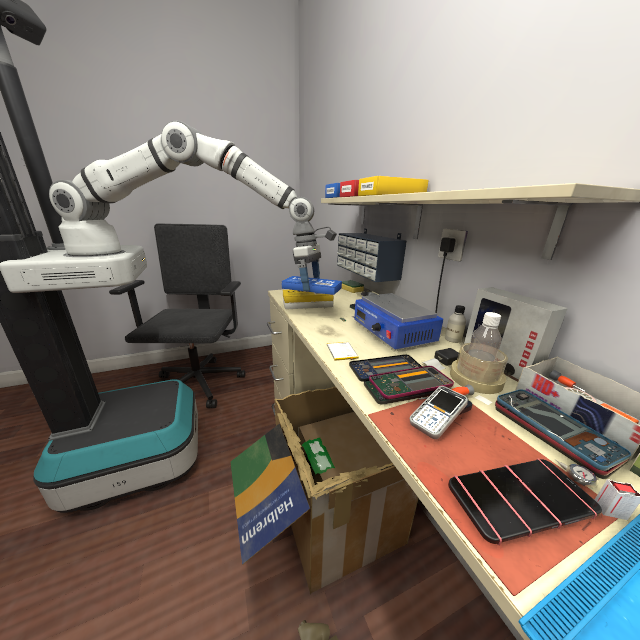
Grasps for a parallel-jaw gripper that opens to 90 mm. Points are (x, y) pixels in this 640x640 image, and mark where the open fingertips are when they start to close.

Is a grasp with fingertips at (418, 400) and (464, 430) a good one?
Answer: Yes

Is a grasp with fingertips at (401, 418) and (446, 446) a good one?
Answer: No

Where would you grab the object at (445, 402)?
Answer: [[418, 404], [459, 429]]

